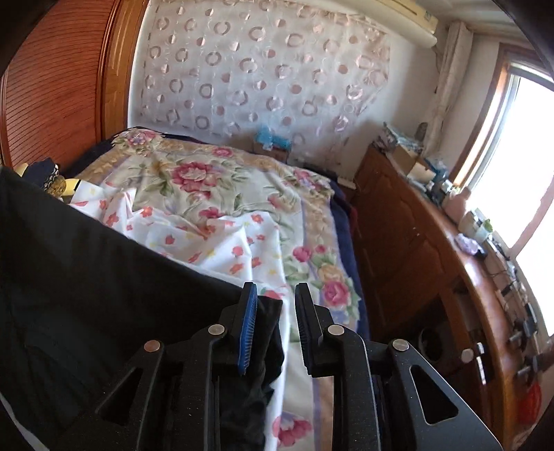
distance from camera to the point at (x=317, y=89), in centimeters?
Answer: 145.4 cm
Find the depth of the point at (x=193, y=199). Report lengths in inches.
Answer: 31.1 in
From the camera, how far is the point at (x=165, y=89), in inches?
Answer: 56.1 in
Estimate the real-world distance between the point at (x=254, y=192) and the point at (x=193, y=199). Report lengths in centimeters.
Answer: 28.3 cm
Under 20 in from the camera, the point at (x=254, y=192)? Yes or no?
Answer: no
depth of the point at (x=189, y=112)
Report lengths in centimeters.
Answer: 159.7 cm
